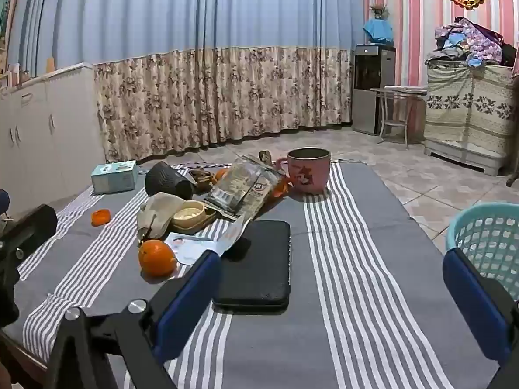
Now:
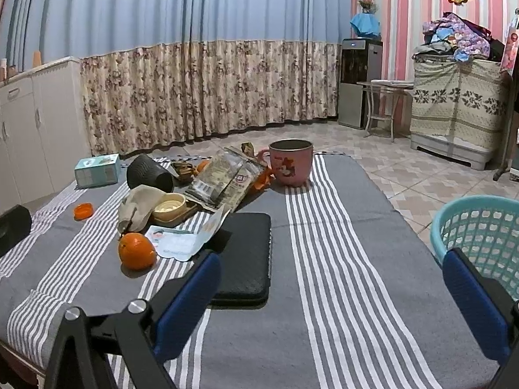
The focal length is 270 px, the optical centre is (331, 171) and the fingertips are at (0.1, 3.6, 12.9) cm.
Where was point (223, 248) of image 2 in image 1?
[243, 255]
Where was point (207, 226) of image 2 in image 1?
[227, 234]
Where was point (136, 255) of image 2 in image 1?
[156, 262]
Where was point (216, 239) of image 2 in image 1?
[237, 246]
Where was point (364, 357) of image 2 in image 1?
[382, 361]
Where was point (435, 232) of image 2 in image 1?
[451, 239]
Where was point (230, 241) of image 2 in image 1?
[250, 248]
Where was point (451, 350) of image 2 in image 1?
[465, 353]
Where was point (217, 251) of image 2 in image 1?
[237, 258]
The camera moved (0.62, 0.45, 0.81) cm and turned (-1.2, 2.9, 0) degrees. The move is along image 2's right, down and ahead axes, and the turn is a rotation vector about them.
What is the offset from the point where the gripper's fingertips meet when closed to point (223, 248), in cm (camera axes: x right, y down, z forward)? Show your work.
Match in image 1: (243, 255)
Lens distortion: too large to triangulate
Depth ≈ 28.0 cm
Right of the camera ≈ -12.3 cm
Down from the camera ≈ 8.8 cm
Offset = (right, down, depth) − fingertips = (-12.3, 8.8, 28.0) − (0.1, 3.6, 12.9) = (-12.4, 5.2, 15.1) cm
If I closed now, would that point be between the fingertips? no
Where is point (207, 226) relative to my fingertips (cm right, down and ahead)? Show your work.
Match in image 1: (227, 234)
Lens distortion: too large to triangulate
Depth ≈ 29.6 cm
Right of the camera ≈ -14.9 cm
Down from the camera ≈ 6.7 cm
Offset = (right, down, depth) − fingertips = (-14.9, 6.7, 29.6) − (0.1, 3.6, 12.9) = (-15.0, 3.1, 16.7) cm
If I closed now, would that point be between the fingertips? no
